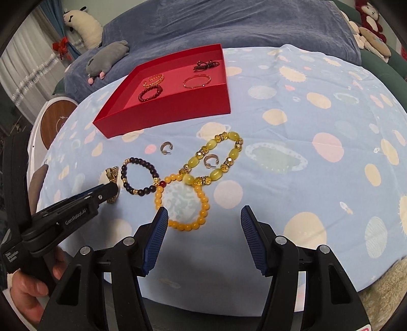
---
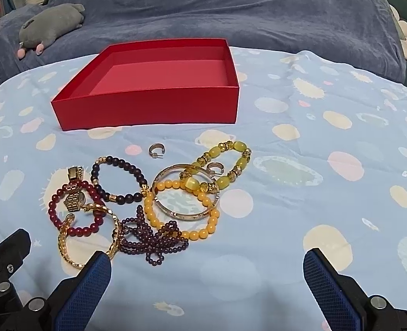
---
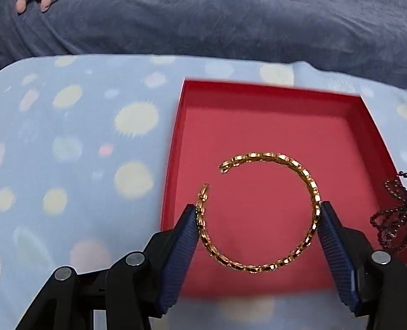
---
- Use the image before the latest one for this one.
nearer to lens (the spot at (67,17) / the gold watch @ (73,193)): The gold watch @ (73,193).
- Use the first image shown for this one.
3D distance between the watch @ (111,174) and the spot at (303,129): 27.5cm.
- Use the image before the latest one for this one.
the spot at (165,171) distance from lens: 23.0cm.
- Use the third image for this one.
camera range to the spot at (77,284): 7.5cm.
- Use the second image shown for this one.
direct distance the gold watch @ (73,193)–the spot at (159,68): 31.0cm.
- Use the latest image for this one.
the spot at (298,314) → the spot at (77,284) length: 20.1cm.
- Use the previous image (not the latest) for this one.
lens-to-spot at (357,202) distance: 20.3cm.
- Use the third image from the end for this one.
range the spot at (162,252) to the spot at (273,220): 11.3cm.
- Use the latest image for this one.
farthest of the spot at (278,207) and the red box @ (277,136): The red box @ (277,136).
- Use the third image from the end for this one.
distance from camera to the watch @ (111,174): 20.5cm.
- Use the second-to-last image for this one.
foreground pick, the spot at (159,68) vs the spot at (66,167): The spot at (66,167).
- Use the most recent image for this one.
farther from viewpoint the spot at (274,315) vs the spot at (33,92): The spot at (33,92).
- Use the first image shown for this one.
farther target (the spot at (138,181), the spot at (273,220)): The spot at (138,181).
